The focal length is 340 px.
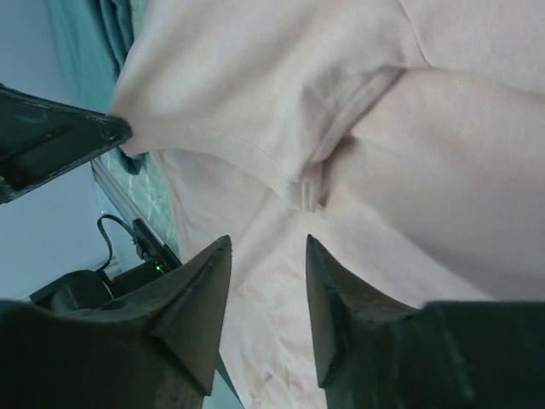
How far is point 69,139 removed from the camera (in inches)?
8.64

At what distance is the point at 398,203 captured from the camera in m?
0.151

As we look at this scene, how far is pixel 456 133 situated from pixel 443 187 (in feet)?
0.073

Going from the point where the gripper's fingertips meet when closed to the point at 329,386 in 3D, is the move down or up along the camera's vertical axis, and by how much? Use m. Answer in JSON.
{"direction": "down", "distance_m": 0.028}

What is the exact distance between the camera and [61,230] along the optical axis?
0.645 metres

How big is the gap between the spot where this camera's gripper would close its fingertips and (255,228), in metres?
0.108

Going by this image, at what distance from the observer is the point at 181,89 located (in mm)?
195

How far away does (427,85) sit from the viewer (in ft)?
0.405

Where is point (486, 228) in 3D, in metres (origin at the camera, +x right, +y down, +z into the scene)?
(0.078, 0.010, 0.125)

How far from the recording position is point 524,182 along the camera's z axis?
111 mm

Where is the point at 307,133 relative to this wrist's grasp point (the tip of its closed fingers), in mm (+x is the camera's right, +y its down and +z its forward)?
(18, -50, 5)

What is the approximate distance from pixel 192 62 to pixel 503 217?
164 mm

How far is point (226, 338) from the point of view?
37.6cm

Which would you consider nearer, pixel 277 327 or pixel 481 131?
pixel 481 131

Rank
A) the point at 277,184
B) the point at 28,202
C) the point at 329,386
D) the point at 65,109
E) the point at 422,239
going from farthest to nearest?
1. the point at 28,202
2. the point at 65,109
3. the point at 277,184
4. the point at 422,239
5. the point at 329,386

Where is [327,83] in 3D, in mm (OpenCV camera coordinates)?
(20, -50, 140)

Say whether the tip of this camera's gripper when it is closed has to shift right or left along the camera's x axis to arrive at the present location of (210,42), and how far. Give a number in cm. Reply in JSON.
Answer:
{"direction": "left", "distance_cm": 3.0}

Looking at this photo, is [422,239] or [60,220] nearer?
[422,239]

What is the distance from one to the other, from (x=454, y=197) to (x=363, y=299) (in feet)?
0.245

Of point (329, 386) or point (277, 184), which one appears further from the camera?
point (277, 184)

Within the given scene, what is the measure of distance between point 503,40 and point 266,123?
0.358 ft

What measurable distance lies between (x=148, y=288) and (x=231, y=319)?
28.8cm

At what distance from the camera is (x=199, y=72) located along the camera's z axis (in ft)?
0.599

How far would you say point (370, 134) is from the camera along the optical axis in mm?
149

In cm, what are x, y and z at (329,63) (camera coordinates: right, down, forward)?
(2.0, -5.6, 13.4)

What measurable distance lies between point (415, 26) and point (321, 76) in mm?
40

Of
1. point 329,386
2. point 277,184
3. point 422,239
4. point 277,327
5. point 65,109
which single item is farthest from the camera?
point 277,327
